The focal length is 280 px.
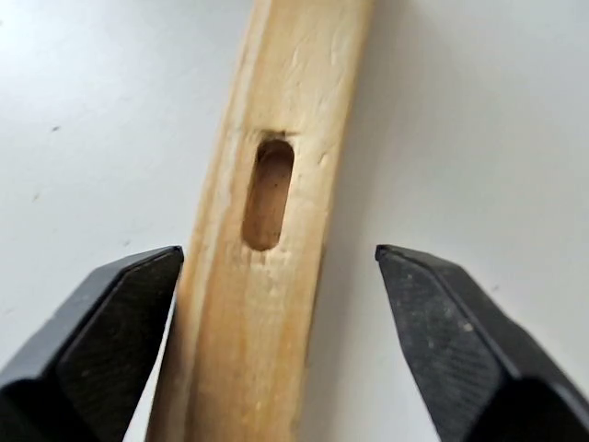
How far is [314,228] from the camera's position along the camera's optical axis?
3.24 inches

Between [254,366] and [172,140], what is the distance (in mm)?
101

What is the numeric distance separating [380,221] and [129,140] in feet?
0.373

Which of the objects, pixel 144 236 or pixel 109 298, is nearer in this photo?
pixel 109 298

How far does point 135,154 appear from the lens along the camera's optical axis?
0.403 feet

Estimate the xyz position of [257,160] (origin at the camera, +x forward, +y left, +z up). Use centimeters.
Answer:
(8.8, 1.0, 2.4)

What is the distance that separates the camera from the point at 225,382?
0.242ft

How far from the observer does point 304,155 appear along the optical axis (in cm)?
8.6

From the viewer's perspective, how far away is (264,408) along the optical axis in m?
0.072

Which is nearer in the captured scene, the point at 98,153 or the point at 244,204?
the point at 244,204

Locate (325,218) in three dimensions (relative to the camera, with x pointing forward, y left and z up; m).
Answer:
(0.084, -0.011, 0.006)

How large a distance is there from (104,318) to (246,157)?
5.6 centimetres

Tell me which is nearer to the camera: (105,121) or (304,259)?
(304,259)

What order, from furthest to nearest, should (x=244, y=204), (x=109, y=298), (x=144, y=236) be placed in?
(x=144, y=236) → (x=244, y=204) → (x=109, y=298)

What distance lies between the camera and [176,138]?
124mm

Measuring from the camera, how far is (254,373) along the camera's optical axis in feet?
0.242

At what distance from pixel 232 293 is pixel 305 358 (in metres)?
0.027

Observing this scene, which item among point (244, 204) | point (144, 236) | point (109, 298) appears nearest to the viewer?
point (109, 298)

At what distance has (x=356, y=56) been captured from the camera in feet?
0.319

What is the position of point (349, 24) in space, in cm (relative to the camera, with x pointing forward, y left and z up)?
(9.8, -2.1, 7.5)

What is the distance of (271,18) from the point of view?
0.326ft
